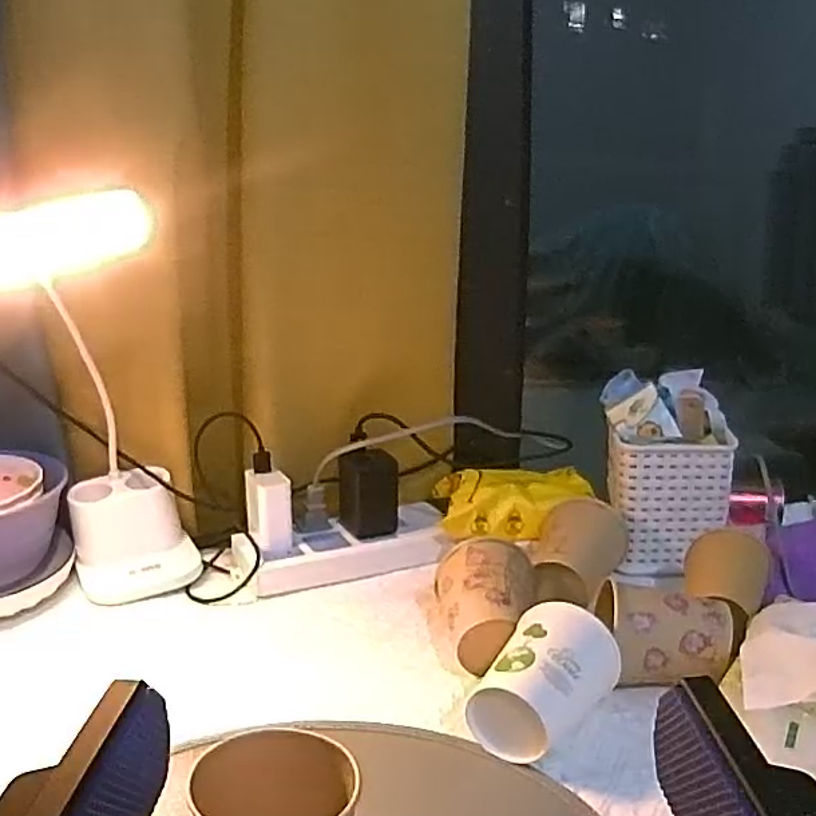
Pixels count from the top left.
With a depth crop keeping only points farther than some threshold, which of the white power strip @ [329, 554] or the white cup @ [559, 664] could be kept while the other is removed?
the white power strip
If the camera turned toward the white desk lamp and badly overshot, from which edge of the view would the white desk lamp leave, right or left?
right
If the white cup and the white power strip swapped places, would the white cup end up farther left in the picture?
yes
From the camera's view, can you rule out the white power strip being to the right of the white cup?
yes
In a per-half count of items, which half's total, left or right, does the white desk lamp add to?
left
